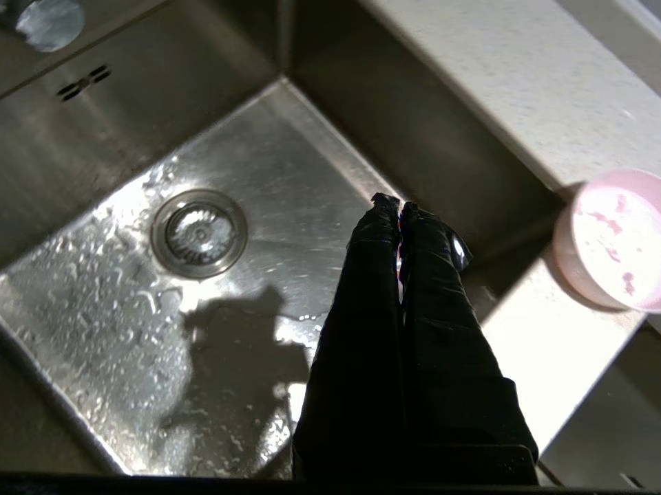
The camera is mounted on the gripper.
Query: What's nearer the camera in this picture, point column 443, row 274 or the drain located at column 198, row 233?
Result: point column 443, row 274
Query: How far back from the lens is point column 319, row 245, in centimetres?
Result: ~58.1cm
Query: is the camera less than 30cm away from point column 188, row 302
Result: no
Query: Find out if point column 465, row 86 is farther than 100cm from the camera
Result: no
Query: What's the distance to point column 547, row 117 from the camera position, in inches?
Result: ~16.0in
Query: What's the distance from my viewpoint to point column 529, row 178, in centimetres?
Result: ~41.1cm
